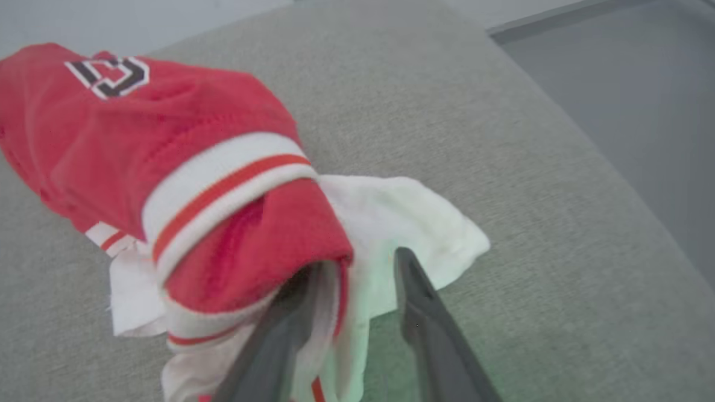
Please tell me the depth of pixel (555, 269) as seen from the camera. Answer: 15.1 cm from the camera.
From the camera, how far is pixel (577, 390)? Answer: The depth is 12.7 cm.
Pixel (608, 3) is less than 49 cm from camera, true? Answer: No
